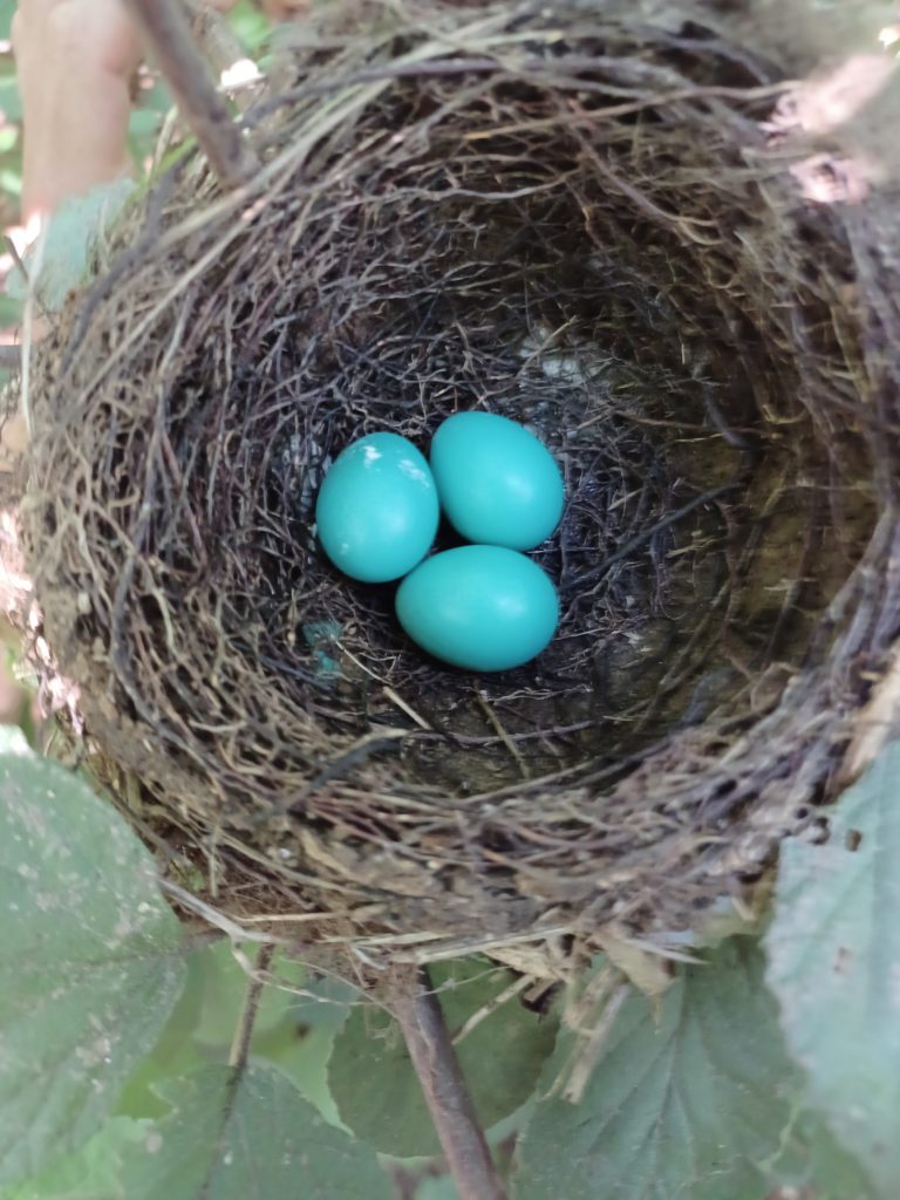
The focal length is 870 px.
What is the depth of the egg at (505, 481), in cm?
13.7
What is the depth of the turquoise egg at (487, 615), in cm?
13.1
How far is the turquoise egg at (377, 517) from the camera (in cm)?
13.4
